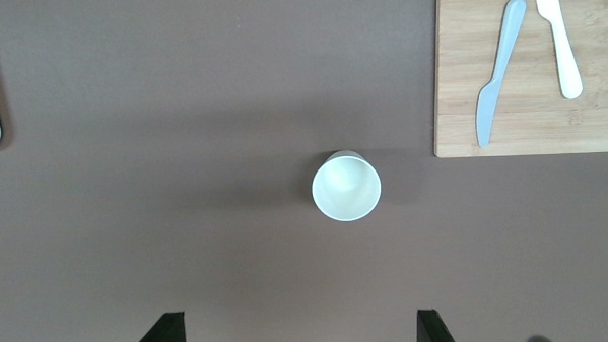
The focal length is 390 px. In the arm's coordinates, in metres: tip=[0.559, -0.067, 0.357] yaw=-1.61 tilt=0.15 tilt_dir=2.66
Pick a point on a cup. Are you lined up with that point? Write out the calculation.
Cup: pixel (346, 187)
Spot straight below the gripper: (331, 160)
Offset right in the picture ≈ 0.017 m
Offset up in the picture ≈ -0.042 m
Picture right, in the arm's axes = (cos(yaw), sin(yaw)) = (cos(-1.61), sin(-1.61)) = (-0.039, -0.999)
Picture up, in the arm's axes = (-sin(yaw), cos(yaw)) = (0.999, -0.039)
Move = offset right * picture right + offset up * picture up = 0.017 * (-0.039, -0.999) + (-0.042) * (0.999, -0.039) = (-0.043, -0.015) m
New position = tip + move = (0.559, -0.067) + (-0.043, -0.015) = (0.516, -0.082) m
Distance to move = sqrt((-0.043)^2 + (-0.015)^2) = 0.046 m
Lined up (within 0.02 m)? 0.046 >= 0.02, so no
